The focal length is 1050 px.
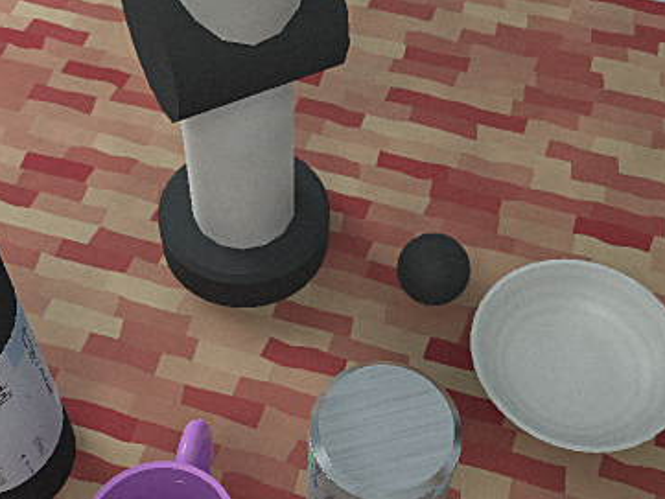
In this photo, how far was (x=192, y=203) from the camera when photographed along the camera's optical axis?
23.66 inches

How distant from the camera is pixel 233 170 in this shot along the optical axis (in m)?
0.540

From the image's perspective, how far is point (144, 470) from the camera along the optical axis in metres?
0.462

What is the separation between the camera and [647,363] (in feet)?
1.968

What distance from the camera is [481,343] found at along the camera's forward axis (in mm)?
591

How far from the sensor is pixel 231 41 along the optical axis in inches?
17.84

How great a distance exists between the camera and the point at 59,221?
0.650 metres

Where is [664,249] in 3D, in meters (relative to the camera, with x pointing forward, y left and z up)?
(0.654, -0.203, 0.000)

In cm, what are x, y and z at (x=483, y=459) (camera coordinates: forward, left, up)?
(57.5, -8.2, -11.4)

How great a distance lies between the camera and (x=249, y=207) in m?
0.569

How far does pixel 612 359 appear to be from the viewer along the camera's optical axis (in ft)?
1.990
